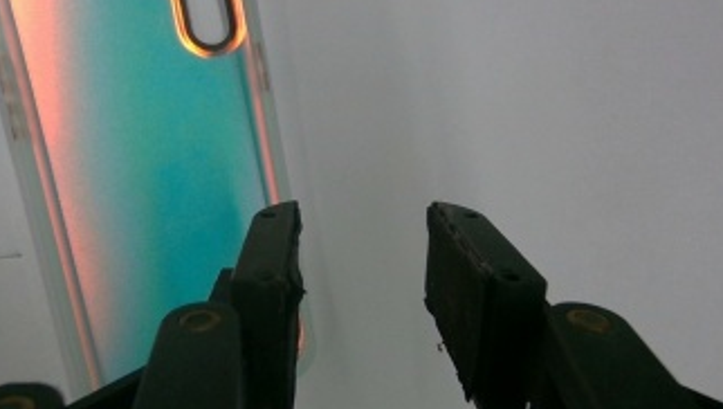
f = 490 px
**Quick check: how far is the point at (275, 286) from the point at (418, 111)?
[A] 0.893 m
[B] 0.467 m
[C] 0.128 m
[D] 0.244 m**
C

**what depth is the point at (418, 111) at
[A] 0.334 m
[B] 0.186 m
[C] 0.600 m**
B

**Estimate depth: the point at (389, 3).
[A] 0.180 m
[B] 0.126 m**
A

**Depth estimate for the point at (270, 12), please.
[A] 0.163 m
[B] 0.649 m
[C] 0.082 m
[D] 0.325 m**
A

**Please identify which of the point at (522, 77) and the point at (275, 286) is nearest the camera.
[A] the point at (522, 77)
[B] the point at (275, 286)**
B

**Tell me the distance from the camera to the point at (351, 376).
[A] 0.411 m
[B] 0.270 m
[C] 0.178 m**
C

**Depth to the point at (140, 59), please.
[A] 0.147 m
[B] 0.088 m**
A

